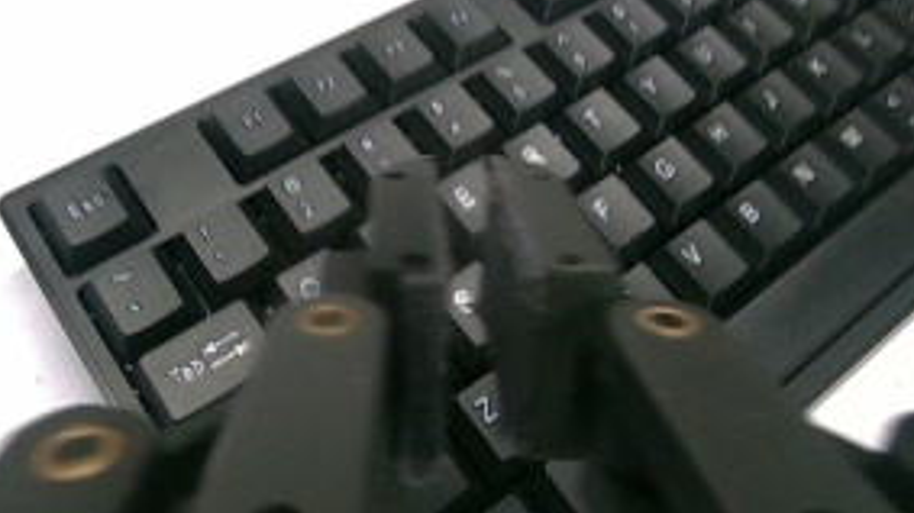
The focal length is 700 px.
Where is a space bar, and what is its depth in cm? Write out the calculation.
Position in the image: (812, 304)
Edges: (844, 228), (893, 284)
Size in pixels = sqrt((893 - 844)^2 + (284 - 228)^2) = 74 px
Real size: about 1.6 cm
Depth = focal length * real size / size in pixels = 700 * 1.6 / 74 = 15.1 cm
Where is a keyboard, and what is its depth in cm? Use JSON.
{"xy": [789, 72], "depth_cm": 17.1}
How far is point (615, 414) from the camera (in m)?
0.075
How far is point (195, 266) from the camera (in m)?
0.135
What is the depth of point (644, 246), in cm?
14.9
